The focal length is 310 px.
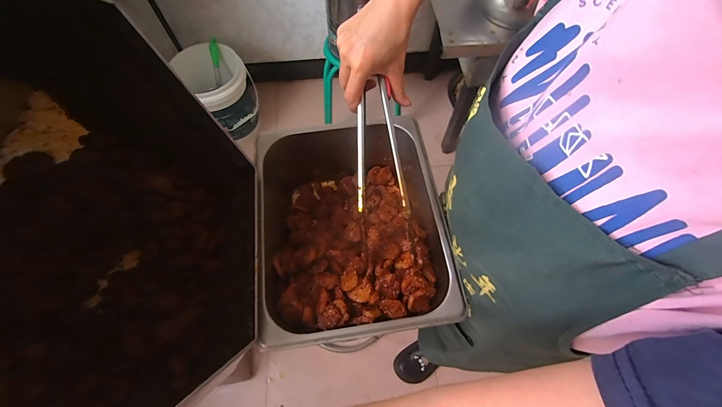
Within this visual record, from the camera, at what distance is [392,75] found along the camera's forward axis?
383mm

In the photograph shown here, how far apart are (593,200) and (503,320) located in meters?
0.195

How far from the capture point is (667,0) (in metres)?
0.140

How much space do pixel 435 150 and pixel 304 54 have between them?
76.8 centimetres

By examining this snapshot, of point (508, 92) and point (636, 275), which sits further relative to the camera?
point (508, 92)

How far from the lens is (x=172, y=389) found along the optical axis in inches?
17.31

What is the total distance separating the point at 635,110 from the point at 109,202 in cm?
66.4

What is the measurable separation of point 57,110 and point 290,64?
1143 millimetres

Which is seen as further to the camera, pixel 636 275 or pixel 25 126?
pixel 25 126

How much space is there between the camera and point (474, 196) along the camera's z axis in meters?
0.274

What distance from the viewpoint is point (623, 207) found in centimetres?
16.5

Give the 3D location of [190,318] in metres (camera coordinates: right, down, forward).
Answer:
(-0.265, 0.179, 0.486)

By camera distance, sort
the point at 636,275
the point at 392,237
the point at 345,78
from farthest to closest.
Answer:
the point at 392,237 > the point at 345,78 > the point at 636,275

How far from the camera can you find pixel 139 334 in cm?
47.1

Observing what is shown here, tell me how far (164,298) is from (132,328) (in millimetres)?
55

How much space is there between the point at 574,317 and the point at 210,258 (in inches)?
19.76

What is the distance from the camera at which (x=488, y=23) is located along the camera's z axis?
1029 millimetres

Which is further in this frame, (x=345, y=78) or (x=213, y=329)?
(x=213, y=329)

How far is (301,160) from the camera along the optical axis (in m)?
0.554

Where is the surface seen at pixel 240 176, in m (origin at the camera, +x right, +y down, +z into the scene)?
(-0.205, -0.046, 0.530)

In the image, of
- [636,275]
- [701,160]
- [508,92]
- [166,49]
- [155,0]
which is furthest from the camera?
[166,49]

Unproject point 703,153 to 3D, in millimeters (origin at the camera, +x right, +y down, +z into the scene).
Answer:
(150, -22, 137)

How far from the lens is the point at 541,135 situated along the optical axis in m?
0.207
